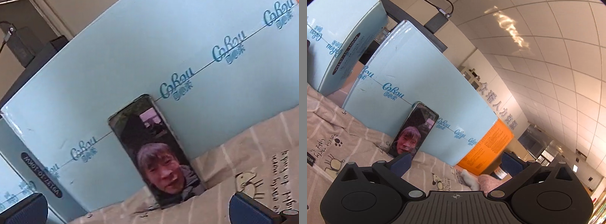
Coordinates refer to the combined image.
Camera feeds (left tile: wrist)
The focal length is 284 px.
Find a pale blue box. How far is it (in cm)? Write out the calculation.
Position in the image: (146, 46)
Edges: (116, 2), (205, 152)
Span in pixels = sqrt((205 - 116)^2 + (152 - 2)^2) = 174 px
Actual span ≈ 24.7 cm
Depth = focal length * actual span / span in pixels = 284 * 24.7 / 174 = 40.3 cm
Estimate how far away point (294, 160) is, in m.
0.269
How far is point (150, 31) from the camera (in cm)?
36.1
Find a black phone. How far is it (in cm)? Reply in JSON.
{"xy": [159, 152], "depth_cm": 38.8}
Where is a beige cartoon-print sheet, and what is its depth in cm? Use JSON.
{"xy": [279, 179], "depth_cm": 27.1}
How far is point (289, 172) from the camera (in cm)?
26.4
